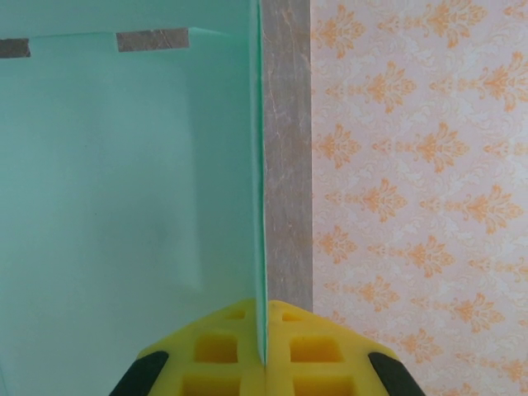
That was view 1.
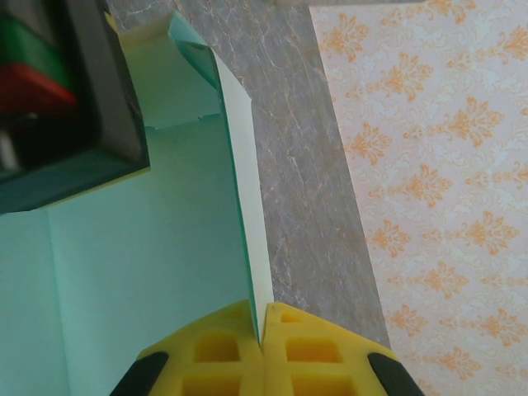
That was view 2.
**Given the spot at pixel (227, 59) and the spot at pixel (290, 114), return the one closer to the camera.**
the spot at pixel (227, 59)

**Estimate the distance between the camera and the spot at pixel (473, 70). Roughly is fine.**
364 mm

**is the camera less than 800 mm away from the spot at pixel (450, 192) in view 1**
yes

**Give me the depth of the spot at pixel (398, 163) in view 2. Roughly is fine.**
436 mm

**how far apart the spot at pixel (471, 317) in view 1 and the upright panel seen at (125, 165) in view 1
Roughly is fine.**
463 mm

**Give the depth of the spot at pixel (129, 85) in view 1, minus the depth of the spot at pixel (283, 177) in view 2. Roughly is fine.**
-145 mm

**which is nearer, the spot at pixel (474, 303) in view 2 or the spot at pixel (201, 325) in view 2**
the spot at pixel (201, 325) in view 2

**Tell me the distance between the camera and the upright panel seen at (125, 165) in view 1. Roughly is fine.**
169 mm

